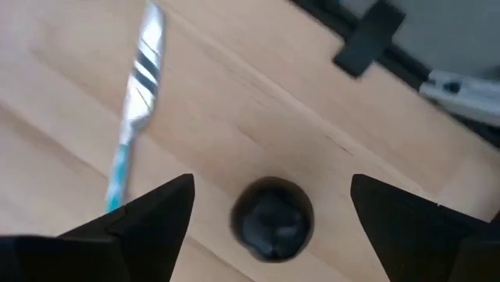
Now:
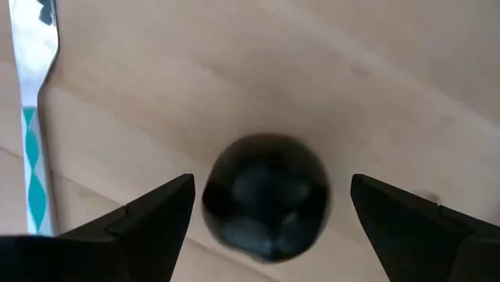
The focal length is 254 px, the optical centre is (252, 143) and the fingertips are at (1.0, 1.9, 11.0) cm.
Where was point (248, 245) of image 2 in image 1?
[258, 244]
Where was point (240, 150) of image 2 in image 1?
[260, 186]
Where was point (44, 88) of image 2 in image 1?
[137, 134]
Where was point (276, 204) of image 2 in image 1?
[278, 217]
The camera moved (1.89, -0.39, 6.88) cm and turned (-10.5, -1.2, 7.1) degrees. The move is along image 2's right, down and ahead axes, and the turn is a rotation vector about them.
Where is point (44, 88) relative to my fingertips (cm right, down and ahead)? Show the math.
In image 1: (137, 134)
Lens distortion: small
Without the rotation = (137, 134) rotated by (10.5, 1.2, -7.1) degrees = (138, 101)
Disparity in x = 138 - 44 = 94 px
Pixels from centre = 138 - 252 = -114 px
Depth = (focal length × move right - pixels from centre × move ahead) / disparity = (254 × 1.89 - (-114) × 6.88) / 94 = (480.06 - (-784.32)) / 94 = 1264.38 / 94 = 13.5 cm
Right of the camera = (x - centre x) × depth / focal length = (44 - 252) × 13.5 / 254 = -11.1 cm
Down from the camera = (y - centre y) × depth / focal length = (88 - 143) × 13.5 / 254 = -2.9 cm
Offset = (right, down, depth) - fingertips = (-11.1, -2.9, 13.5) - (1.0, 1.9, 11.0) = (-12.1, -4.8, 2.5) cm
Is that point where the fingertips would close? no
